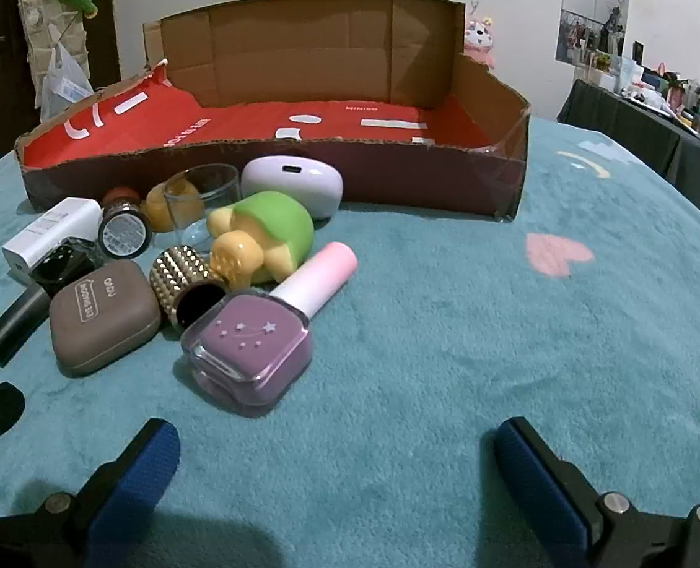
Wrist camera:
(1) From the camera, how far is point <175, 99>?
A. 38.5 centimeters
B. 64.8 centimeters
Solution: A
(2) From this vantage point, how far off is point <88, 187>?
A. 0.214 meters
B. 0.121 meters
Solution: A
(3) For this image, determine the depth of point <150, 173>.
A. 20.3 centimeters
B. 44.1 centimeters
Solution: A
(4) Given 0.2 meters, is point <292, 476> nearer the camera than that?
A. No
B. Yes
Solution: B
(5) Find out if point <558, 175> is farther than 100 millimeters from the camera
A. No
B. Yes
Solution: B
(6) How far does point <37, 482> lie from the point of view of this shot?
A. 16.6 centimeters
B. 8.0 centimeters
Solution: B
